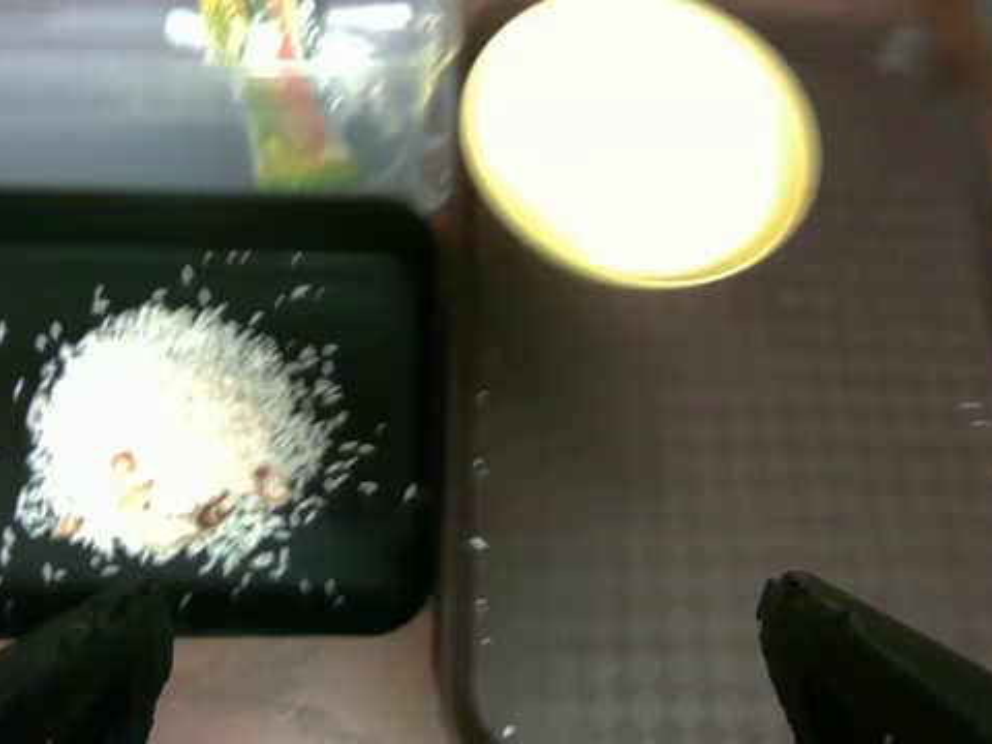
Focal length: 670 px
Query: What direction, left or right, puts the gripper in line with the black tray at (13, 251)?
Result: left
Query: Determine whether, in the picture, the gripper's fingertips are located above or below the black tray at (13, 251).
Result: below
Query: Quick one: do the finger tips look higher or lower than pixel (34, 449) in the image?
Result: lower
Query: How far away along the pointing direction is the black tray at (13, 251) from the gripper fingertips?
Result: 24.5 cm
